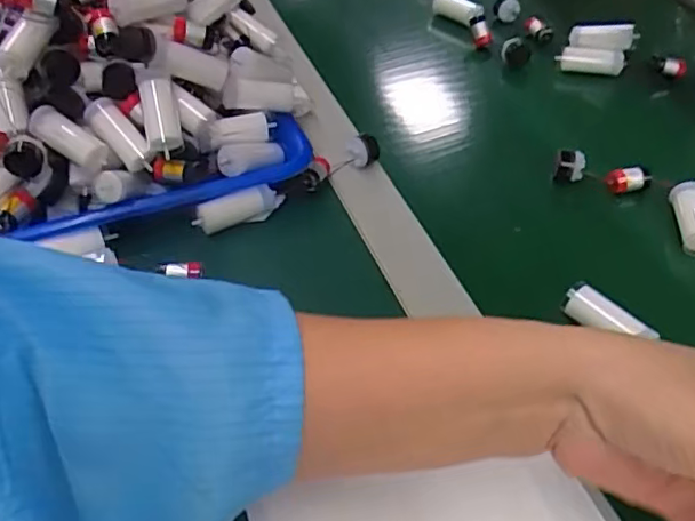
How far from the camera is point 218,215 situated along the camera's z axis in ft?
1.419

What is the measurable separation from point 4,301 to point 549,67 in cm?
50.7

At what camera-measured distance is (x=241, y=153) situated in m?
0.447

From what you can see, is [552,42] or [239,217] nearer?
[239,217]

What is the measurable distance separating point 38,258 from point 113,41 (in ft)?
0.684

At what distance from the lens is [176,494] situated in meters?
0.257

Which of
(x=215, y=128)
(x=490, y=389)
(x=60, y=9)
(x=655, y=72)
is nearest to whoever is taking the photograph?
(x=490, y=389)

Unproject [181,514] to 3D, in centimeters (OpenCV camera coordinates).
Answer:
(-6.4, 9.8, 26.0)

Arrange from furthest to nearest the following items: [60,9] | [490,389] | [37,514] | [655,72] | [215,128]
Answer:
[655,72], [215,128], [60,9], [490,389], [37,514]

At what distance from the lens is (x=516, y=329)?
26.1 cm

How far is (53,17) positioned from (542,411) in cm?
34.1

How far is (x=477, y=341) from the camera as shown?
25.9cm

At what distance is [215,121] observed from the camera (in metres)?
0.433

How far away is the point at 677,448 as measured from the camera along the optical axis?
0.232 meters

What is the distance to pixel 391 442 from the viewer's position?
261 mm

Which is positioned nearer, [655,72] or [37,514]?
[37,514]

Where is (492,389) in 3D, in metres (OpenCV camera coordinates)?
(0.053, 0.047, 0.253)

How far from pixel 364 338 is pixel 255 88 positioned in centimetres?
25.0

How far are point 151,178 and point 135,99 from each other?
0.050 meters

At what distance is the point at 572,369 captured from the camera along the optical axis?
0.246 meters

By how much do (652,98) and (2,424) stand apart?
57.3 centimetres

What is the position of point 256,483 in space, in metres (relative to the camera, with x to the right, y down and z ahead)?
(-0.035, 0.087, 0.264)
